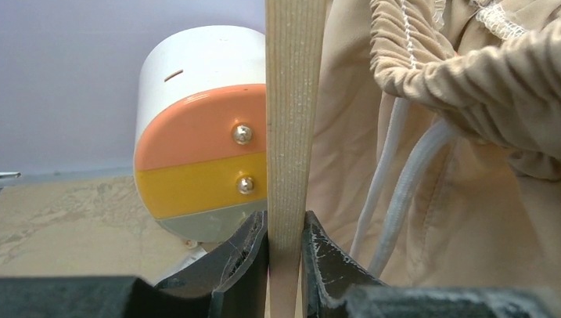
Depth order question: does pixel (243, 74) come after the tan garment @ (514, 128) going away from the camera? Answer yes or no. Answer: yes
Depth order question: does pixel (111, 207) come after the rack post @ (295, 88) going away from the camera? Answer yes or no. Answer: yes
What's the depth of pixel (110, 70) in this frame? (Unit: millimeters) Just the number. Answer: 489
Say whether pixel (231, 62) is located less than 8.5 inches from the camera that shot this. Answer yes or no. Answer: no
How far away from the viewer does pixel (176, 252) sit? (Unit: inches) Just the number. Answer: 18.8
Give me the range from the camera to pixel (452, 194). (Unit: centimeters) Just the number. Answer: 18.5
